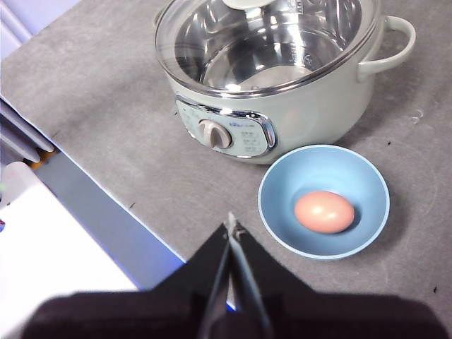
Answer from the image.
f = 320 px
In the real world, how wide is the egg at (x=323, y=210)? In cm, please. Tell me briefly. That'd be about 5.8 centimeters.
